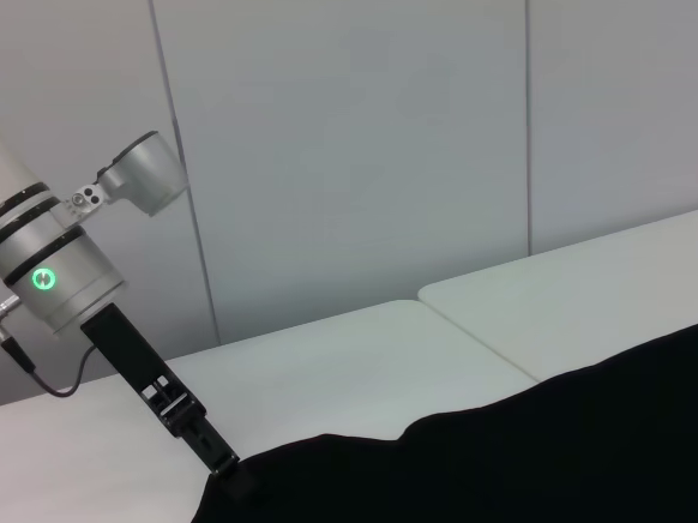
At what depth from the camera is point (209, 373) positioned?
2.263ft

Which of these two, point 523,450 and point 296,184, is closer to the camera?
point 523,450

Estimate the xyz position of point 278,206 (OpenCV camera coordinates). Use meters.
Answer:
(-0.076, -0.059, 0.782)

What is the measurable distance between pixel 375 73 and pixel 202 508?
468 mm

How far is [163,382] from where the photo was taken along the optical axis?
43.9 cm

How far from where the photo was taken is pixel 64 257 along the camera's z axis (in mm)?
413

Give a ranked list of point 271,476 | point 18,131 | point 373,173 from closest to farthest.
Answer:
point 271,476
point 18,131
point 373,173

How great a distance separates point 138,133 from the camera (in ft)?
2.35

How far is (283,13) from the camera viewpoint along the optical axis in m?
0.71

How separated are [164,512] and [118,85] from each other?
398mm

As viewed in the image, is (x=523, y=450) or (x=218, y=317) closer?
(x=523, y=450)

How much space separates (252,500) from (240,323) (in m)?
0.34

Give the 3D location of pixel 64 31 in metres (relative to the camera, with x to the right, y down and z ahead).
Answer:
(-0.256, -0.207, 0.664)

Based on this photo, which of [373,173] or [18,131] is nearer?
[18,131]

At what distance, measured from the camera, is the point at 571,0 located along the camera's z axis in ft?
2.61

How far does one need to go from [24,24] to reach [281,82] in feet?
0.77

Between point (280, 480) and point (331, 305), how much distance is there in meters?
0.35

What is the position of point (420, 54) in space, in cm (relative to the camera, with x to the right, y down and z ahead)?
(7.5, -21.8, 76.7)

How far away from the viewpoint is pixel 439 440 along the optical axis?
0.54 meters

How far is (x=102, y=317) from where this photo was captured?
0.42 m

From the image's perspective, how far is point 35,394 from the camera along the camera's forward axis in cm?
76.6

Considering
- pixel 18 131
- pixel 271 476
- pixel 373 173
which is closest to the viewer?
pixel 271 476

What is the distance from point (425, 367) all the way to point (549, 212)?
1.087 feet
